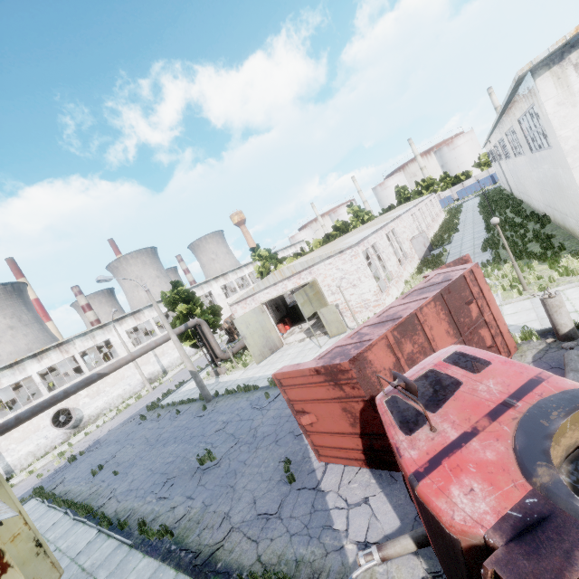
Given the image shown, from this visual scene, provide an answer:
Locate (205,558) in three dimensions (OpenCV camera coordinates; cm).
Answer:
(-214, 689, 741)

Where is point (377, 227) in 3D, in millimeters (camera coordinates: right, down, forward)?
(6989, -4910, 22938)

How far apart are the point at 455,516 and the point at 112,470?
65.2 ft

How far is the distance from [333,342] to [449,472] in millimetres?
15658

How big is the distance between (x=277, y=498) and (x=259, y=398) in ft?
25.1

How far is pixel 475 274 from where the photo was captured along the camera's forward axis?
8.72m

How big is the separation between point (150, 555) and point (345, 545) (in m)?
6.41

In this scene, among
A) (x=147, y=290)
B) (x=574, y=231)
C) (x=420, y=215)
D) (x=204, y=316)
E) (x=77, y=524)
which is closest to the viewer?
(x=77, y=524)

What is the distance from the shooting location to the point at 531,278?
12.9m

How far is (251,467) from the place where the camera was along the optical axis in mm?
10273

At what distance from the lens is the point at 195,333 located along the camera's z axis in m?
26.1

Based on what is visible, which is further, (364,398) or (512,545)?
(364,398)

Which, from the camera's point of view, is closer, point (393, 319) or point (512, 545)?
point (512, 545)

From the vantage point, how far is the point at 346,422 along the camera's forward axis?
294 inches

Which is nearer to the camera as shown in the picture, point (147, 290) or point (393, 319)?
point (393, 319)

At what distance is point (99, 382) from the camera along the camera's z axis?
1357 inches

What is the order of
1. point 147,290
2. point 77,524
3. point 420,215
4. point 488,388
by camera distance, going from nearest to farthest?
point 488,388, point 77,524, point 147,290, point 420,215

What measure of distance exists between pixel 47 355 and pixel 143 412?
1509cm

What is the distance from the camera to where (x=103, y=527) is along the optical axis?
37.2ft

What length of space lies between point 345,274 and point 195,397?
563 inches

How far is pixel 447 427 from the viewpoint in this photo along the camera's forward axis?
3.53 metres

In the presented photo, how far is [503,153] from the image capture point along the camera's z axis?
2936 centimetres

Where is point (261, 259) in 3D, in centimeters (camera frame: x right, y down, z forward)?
(-383, -408, 3894)
